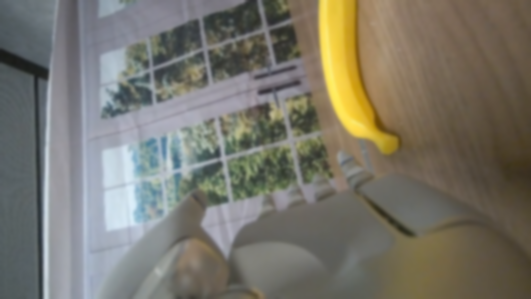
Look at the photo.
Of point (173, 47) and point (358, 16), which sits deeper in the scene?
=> Point (173, 47) is further.
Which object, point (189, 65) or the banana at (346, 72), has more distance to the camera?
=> Point (189, 65) is the more distant one.
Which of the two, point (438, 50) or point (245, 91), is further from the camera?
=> point (245, 91)
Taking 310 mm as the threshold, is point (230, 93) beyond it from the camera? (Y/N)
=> Y.
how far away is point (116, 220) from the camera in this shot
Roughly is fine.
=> 562 mm or so.
